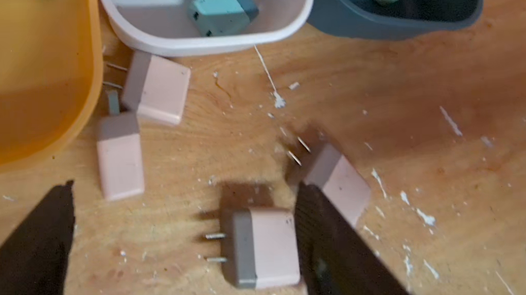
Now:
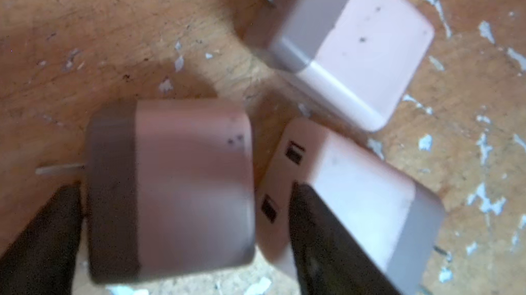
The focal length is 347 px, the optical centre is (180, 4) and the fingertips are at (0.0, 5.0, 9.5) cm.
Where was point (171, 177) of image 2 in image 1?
[266, 239]
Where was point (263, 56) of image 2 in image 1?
[295, 190]
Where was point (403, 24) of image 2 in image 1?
[357, 184]
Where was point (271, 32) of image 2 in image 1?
[300, 178]
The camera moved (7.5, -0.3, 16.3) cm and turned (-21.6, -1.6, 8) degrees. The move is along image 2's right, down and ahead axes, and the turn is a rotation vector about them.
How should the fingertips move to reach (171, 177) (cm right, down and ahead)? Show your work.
Same point in image 1: (266, 239)
Lens distortion: small
Corrected for the turn = (266, 239) rotated by (21.6, 1.6, -8) degrees = (282, 70)
Parallax in x = 282 − 171 = 111 px
Pixels from centre = 282 − 180 = 102 px
Depth = (focal length × move right − pixels from centre × move ahead) ÷ parallax = (347 × 7.5 − 102 × 16.3) ÷ 111 = (2602.5 − 1662.6) ÷ 111 = 939.9 ÷ 111 = 8.5 cm
Right of the camera ≈ -0.2 cm
Down from the camera ≈ 4.0 cm
Offset = (right, down, depth) − fingertips = (-0.2, 4.0, 8.5) − (0.0, 5.0, 9.5) = (-0.2, -1.0, -1.0) cm
Between the fingers? maybe
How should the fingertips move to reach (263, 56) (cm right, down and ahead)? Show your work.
Same point in image 1: (295, 190)
Lens distortion: small
Corrected for the turn = (295, 190) rotated by (21.6, 1.6, -8) degrees = (307, 29)
Parallax in x = 307 − 263 = 44 px
Pixels from centre = 307 − 180 = 127 px
Depth = (focal length × move right − pixels from centre × move ahead) ÷ parallax = (347 × 7.5 − 127 × 16.3) ÷ 44 = (2602.5 − 2070.1) ÷ 44 = 532.4 ÷ 44 = 12.1 cm
Right of the camera = (x − centre x) × depth ÷ focal length = (263 − 180) × 12.1 ÷ 347 = 2.9 cm
Down from the camera = (y − centre y) × depth ÷ focal length = (56 − 4) × 12.1 ÷ 347 = 1.8 cm
Offset = (right, down, depth) − fingertips = (2.9, 1.8, 12.1) − (0.0, 5.0, 9.5) = (2.9, -3.2, 2.6) cm
Between the fingers? no
